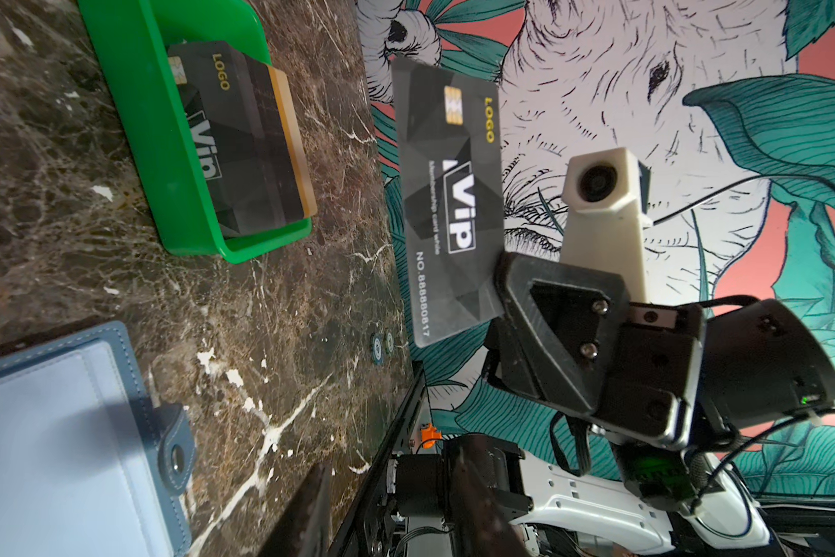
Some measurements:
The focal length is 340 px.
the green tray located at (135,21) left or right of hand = left
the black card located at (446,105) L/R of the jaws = right
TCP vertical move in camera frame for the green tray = up
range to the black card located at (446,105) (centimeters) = 11.6
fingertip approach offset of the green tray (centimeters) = 10.4
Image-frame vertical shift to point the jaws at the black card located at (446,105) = up
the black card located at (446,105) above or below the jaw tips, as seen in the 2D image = above
